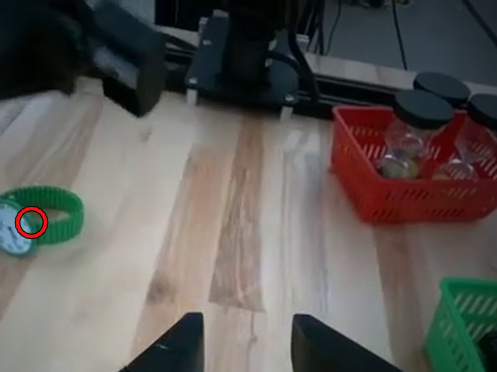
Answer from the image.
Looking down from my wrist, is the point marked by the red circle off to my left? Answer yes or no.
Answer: Yes
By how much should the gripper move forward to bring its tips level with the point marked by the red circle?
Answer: 21.2 cm
